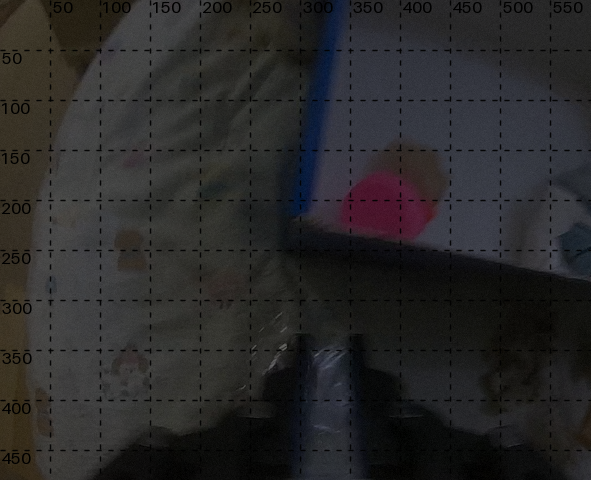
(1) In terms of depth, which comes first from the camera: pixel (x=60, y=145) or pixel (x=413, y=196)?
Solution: The nearer one is pixel (x=413, y=196).
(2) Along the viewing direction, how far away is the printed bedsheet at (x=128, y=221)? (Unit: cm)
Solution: The printed bedsheet at (x=128, y=221) sits about 19.0 centimeters away.
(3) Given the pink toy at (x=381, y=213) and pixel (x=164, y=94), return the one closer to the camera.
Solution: the pink toy at (x=381, y=213)
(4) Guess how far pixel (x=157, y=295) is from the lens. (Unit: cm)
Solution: Estimated at 17.8 centimeters.
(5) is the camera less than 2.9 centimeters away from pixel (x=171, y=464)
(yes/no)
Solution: No.
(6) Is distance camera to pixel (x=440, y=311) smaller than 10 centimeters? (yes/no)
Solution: No.
